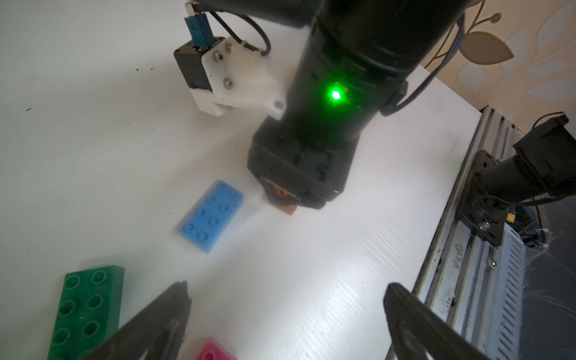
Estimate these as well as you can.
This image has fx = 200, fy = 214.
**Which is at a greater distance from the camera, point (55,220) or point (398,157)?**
point (398,157)

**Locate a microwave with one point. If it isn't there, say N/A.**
N/A

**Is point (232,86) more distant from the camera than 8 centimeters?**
yes

